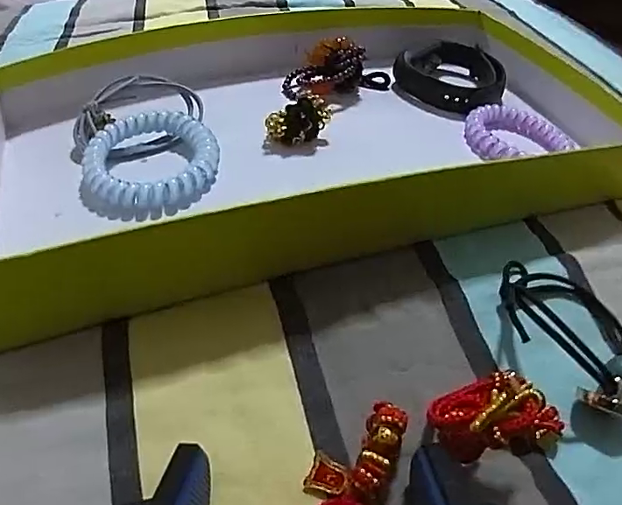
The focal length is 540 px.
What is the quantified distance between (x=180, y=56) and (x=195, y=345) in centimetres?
16.6

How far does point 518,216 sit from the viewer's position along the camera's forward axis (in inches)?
7.63

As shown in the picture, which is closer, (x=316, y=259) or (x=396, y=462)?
(x=396, y=462)

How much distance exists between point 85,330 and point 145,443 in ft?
0.136

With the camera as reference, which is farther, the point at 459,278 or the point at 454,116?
the point at 454,116

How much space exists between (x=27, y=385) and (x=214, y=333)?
5.6 centimetres

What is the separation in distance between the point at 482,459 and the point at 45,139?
218 mm

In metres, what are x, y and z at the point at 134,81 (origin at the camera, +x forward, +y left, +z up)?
(0.236, 0.082, 0.082)

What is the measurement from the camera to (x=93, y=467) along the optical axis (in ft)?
0.384

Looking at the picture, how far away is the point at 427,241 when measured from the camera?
182 millimetres

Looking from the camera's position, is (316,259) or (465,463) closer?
(465,463)

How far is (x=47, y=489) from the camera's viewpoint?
0.111 meters

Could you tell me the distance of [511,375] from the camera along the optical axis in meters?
0.137

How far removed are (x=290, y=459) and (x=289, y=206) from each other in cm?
6.6

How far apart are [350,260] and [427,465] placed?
8.2 cm

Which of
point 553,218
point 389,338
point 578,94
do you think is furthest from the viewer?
point 578,94

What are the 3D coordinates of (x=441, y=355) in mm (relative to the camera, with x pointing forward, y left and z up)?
(149, -38, -29)

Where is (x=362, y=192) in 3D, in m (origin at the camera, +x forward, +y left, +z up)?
(0.152, -0.014, 0.017)

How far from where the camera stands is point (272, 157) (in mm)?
210

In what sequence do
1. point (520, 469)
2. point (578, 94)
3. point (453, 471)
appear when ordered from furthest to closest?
point (578, 94) > point (520, 469) > point (453, 471)

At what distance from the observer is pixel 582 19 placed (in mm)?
572

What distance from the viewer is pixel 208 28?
0.820 feet

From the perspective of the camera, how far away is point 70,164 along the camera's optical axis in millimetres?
206
